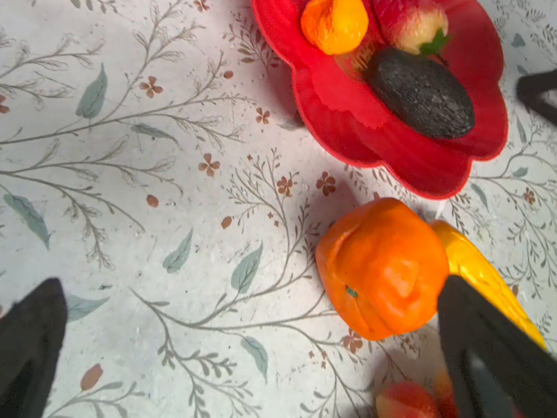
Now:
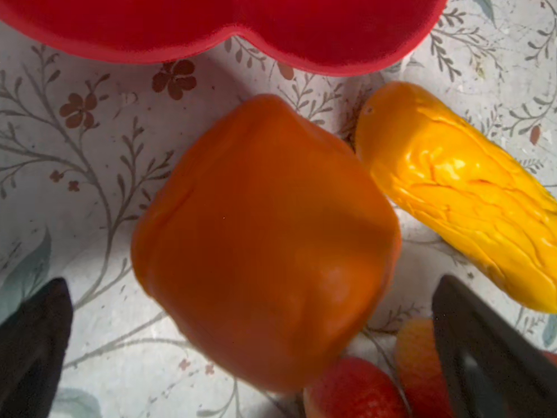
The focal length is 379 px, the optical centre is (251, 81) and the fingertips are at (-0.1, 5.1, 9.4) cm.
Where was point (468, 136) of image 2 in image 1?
[479, 255]
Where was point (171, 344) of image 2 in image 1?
[307, 338]
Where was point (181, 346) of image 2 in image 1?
[311, 341]
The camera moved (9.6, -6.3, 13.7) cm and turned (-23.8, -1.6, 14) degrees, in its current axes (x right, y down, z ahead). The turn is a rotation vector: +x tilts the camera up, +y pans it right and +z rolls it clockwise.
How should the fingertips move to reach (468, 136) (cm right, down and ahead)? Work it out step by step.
Match in image 1: (479, 255)
Lens distortion: small, but non-square pixels can throw off triangulation
Depth by eye ≈ 14.2 cm
Right of the camera ≈ 8.2 cm
Down from the camera ≈ 1.9 cm
From the fingertips = (right, down, depth) - fingertips = (8.2, 1.9, 14.2) - (-0.1, 5.1, 9.4) = (8.3, -3.2, 4.8) cm
Is that point where the fingertips would close? no
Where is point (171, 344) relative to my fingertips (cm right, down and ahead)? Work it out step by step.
Match in image 1: (307, 338)
Lens distortion: small
Without the rotation = (307, 338) rotated by (23.8, 1.6, -14) degrees = (343, 134)
Parallax in y = 134 - 344 = -210 px
Pixels from centre = 134 - 81 = 53 px
Depth = (focal length × move down - pixels from centre × move ahead) / parallax = (379 × (-6.3) - 53 × 13.7) / (-210) = (-2387.7 - 726.1) / (-210) = -3113.8 / (-210) = 14.8 cm
Right of the camera ≈ -3.1 cm
Down from the camera ≈ 9.6 cm
From the fingertips = (right, down, depth) - fingertips = (-3.1, 9.6, 14.8) - (-0.1, 5.1, 9.4) = (-3.0, 4.5, 5.4) cm
Is that point where the fingertips would close? no
